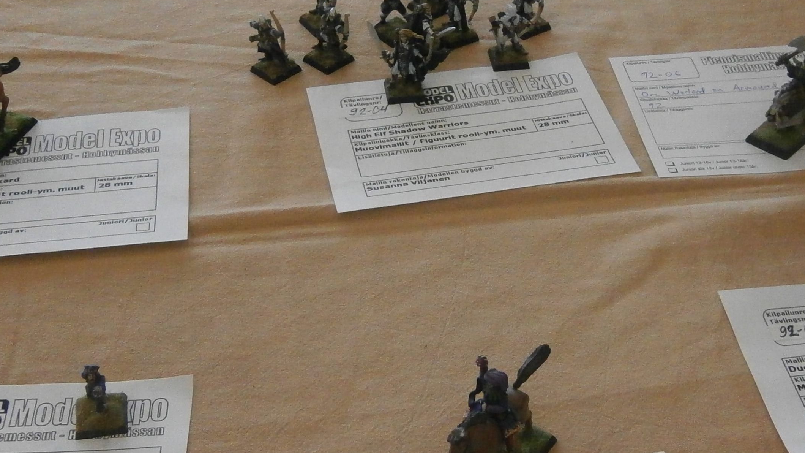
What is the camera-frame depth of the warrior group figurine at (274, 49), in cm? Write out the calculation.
Edge pixels: (253, 20), (281, 82)
Physical size across the view ~ 3.6 cm
Size in the image = sqrt((281 - 253)**2 + (82 - 20)**2) = 68 px
Focal length ~ 1220 px
Depth = focal length * physical size / size in the image = 1220 * 3.6 / 68 = 64.6 cm
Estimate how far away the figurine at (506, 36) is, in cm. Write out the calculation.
Edge pixels: (503, 11), (510, 71)
Physical size across the view ~ 3.3 cm
Size in the image = sqrt((510 - 503)**2 + (71 - 11)**2) = 60 px
Depth = focal length * physical size / size in the image = 1220 * 3.3 / 60 = 67.1 cm
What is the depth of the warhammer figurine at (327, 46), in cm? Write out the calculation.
Edge pixels: (347, 17), (321, 72)
Physical size across the view ~ 3.2 cm
Size in the image = sqrt((347 - 321)**2 + (72 - 17)**2) = 61 px
Depth = focal length * physical size / size in the image = 1220 * 3.2 / 61 = 64.0 cm
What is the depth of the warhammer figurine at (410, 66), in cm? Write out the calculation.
Edge pixels: (404, 27), (410, 102)
Physical size across the view ~ 3.8 cm
Size in the image = sqrt((410 - 404)**2 + (102 - 27)**2) = 75 px
Depth = focal length * physical size / size in the image = 1220 * 3.8 / 75 = 61.8 cm
